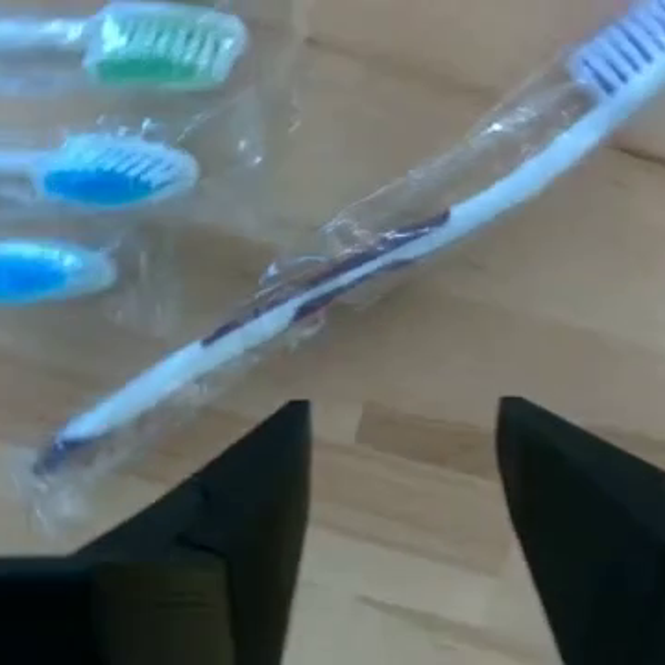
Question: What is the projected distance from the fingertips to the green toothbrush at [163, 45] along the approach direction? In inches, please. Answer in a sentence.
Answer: In the gripper's forward direction, the gap from the tips to the green toothbrush at [163, 45] measures 1.6 in.

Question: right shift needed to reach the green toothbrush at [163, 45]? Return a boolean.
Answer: false

